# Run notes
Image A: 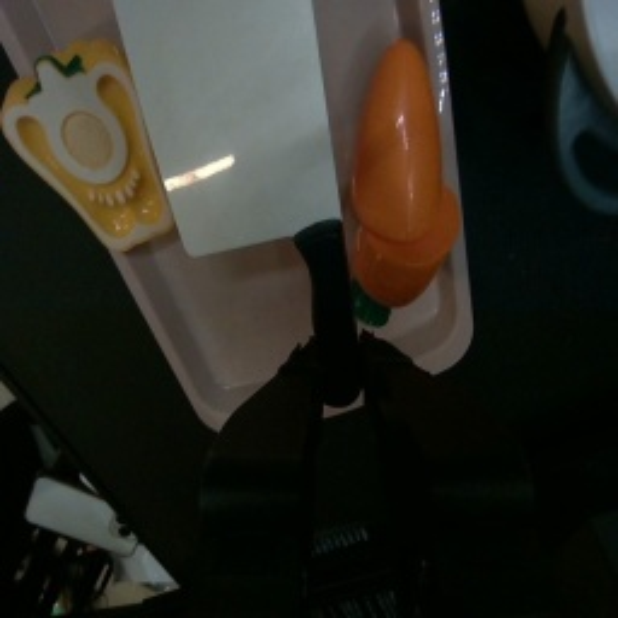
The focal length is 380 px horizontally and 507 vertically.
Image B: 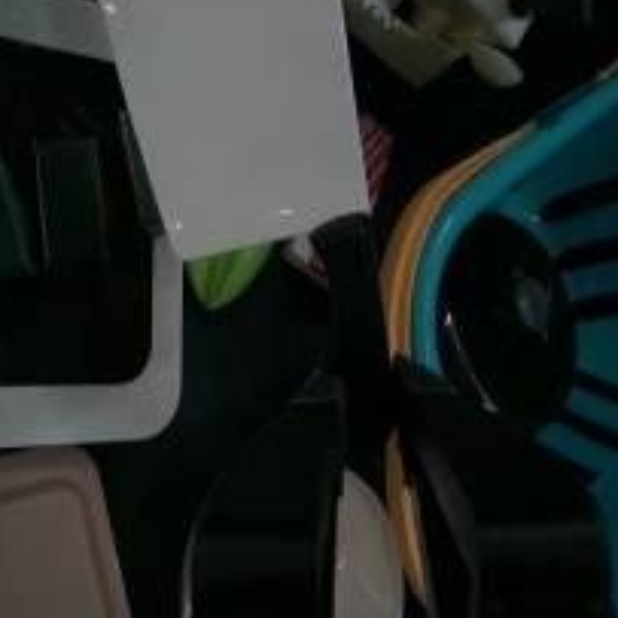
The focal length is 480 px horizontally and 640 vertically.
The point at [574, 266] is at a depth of 39 cm.
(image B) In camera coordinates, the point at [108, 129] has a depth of 26 cm.
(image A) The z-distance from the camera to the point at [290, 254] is 17 cm.
